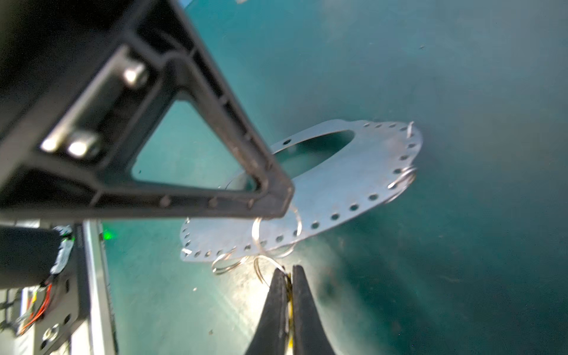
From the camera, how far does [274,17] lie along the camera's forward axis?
283 mm

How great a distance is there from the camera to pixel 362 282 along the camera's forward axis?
0.134m

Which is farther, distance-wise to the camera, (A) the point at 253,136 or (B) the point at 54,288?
(B) the point at 54,288

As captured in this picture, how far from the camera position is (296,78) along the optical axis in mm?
224

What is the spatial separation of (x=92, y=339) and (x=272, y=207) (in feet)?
0.878

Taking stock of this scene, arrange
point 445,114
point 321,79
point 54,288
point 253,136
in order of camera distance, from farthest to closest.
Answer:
point 54,288
point 321,79
point 445,114
point 253,136

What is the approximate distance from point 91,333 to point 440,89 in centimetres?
39.2

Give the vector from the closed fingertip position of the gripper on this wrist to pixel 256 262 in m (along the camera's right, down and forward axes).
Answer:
(-0.023, 0.027, 0.071)

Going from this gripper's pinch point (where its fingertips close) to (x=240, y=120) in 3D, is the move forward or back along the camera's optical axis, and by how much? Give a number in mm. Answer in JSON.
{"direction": "back", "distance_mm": 21}

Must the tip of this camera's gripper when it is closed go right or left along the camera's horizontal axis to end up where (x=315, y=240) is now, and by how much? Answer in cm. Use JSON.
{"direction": "right", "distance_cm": 2.4}

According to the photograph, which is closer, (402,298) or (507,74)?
(402,298)

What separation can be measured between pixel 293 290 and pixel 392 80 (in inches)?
7.10

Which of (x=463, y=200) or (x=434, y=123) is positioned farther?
(x=434, y=123)

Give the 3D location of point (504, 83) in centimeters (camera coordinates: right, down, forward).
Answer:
(16.0, -5.3, 14.5)

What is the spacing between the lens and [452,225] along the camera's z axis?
0.127 meters

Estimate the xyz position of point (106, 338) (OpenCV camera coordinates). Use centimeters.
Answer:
(-17.8, 16.3, 19.7)

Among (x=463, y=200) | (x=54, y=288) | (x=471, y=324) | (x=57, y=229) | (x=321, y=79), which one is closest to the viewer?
(x=471, y=324)

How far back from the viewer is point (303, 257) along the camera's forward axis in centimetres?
15.4

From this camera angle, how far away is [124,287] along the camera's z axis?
8.30 inches

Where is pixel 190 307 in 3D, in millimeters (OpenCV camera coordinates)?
(-84, 119, 174)

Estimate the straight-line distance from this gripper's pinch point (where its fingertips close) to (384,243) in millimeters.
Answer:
82

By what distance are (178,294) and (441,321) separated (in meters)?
0.203

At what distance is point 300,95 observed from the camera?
0.214 metres

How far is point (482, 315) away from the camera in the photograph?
10.9cm

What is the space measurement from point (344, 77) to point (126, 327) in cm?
31.4

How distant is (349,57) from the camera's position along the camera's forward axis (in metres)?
0.207
